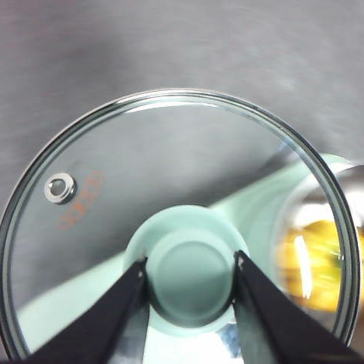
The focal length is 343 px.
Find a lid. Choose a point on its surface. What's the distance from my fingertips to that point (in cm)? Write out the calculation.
Where the fingertips would meet: at (194, 265), depth ≈ 12.3 cm
Lid: at (174, 228), depth ≈ 11.8 cm
Ahead = object depth − fingertip depth = 11.8 − 12.3 = -0.5 cm
Right of the fingertips ≈ -0.7 cm
Down from the fingertips ≈ -1.4 cm
Total distance = √(ahead² + right² + down²) = √((-0.5)² + (-0.7)² + (-1.4)²) = 1.6 cm
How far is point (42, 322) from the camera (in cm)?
14.4
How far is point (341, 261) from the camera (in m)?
0.160
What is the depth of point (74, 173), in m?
0.156
